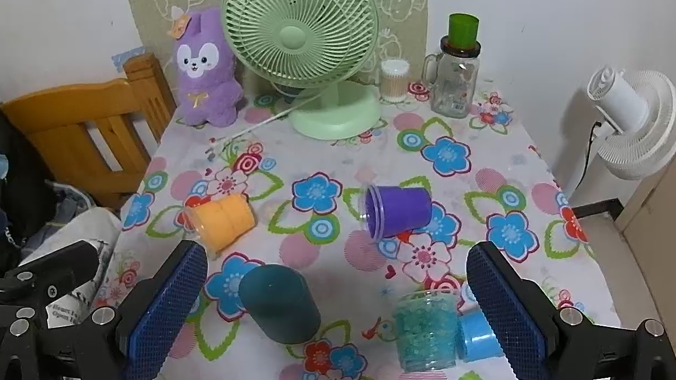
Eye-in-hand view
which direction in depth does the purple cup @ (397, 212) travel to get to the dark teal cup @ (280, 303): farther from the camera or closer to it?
Closer
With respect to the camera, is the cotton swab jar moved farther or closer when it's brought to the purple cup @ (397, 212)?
Closer
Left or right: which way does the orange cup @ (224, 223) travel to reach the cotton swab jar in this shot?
Right
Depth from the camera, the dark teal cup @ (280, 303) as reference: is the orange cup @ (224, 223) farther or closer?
Farther
